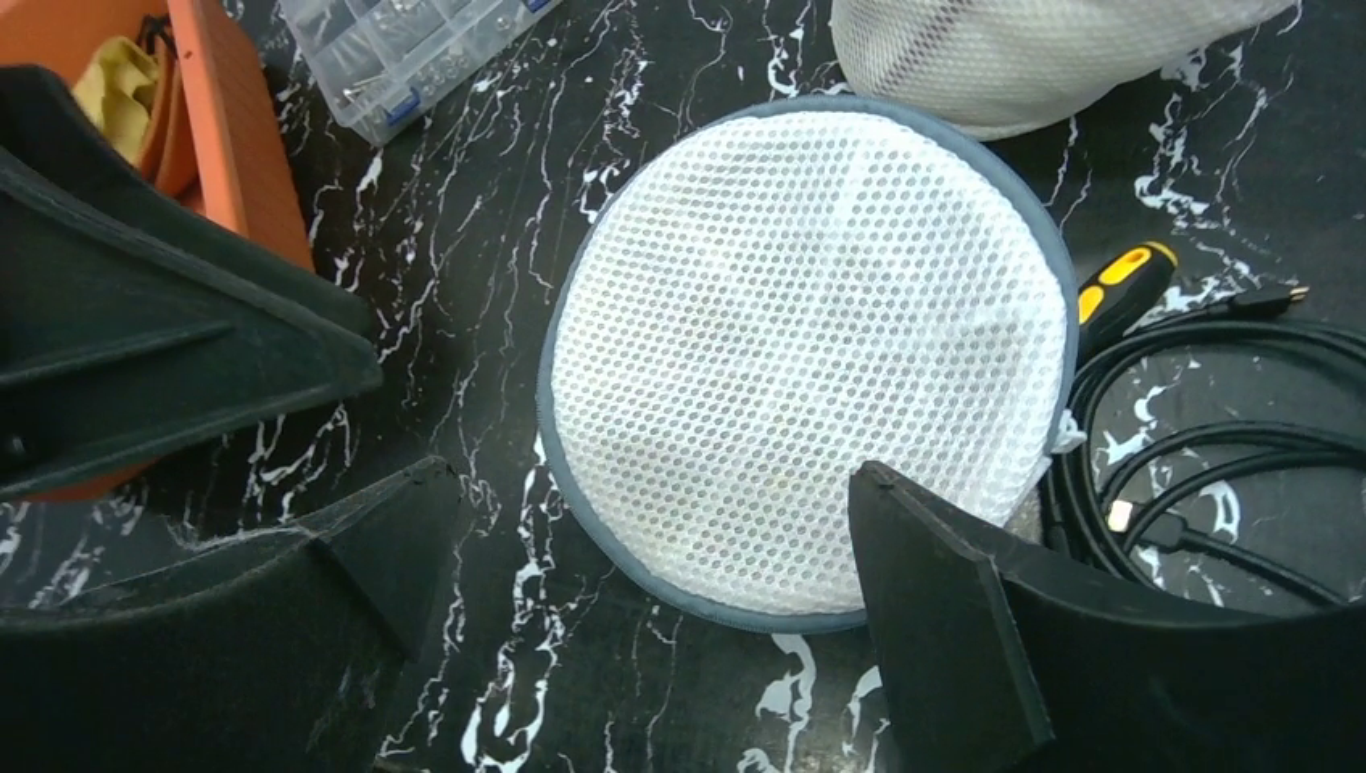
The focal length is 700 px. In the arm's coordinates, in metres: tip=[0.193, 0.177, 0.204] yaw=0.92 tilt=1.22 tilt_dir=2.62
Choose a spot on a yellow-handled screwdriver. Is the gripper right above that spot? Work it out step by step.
Yellow-handled screwdriver: pixel (1121, 290)
Going straight down, the gripper lands at: (727, 518)
Error right in the image ≈ 0.144 m
Error up in the image ≈ 0.101 m
Image right, in the arm's axes = (cos(yaw), sin(yaw)) = (cos(0.92), sin(0.92)) = (0.606, 0.796)
Image up, in the arm's axes = (-sin(yaw), cos(yaw)) = (-0.796, 0.606)
Move = error right × image right + error up × image up = 0.144 × (0.606, 0.796) + 0.101 × (-0.796, 0.606) = (0.007, 0.176) m
Goal = tip + move = (0.193, 0.177) + (0.007, 0.176) = (0.200, 0.353) m
Distance to move = √(0.007² + 0.176²) = 0.176 m
Lined up (within 0.02 m)? 0.176 ≥ 0.02, so no
